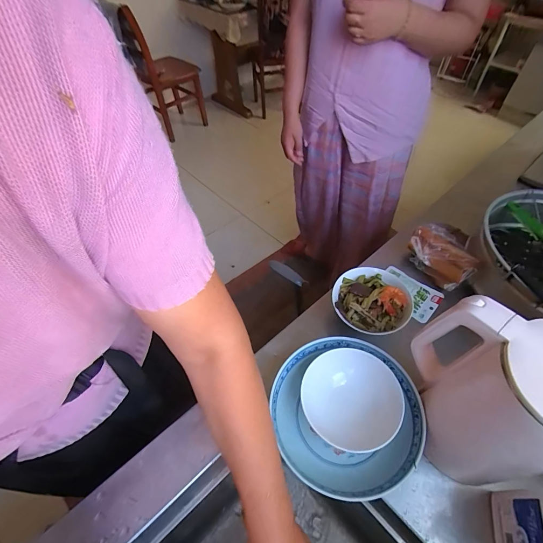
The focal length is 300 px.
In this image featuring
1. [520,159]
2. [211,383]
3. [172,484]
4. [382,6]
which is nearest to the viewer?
[211,383]

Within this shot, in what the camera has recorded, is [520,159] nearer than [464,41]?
No

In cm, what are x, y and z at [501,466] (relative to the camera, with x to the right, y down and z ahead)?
(30.9, 26.2, 37.4)

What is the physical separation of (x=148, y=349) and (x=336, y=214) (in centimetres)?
89.0

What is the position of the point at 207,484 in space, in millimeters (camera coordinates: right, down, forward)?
(-97, 322, 441)

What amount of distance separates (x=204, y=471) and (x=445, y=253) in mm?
594

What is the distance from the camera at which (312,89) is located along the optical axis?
2.837 ft

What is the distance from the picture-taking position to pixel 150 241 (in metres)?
0.225

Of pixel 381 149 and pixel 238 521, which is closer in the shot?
pixel 238 521

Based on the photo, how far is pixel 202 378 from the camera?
31.6cm

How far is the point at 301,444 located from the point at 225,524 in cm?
28.0

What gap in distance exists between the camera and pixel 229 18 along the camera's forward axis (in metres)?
2.240

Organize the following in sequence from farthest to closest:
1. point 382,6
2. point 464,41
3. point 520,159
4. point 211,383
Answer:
point 520,159, point 464,41, point 382,6, point 211,383

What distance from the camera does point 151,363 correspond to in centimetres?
53.5

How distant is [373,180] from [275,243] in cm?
91.6

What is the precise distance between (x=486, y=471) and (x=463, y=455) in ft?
0.099

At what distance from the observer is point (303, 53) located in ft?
2.711

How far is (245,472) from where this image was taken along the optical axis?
1.013 ft

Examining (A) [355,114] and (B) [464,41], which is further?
(A) [355,114]

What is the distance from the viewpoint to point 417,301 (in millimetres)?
606

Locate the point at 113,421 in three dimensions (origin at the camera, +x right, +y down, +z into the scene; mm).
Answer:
(-267, 257, 513)

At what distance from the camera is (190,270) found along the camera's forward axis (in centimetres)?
25.6

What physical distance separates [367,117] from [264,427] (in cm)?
82.5
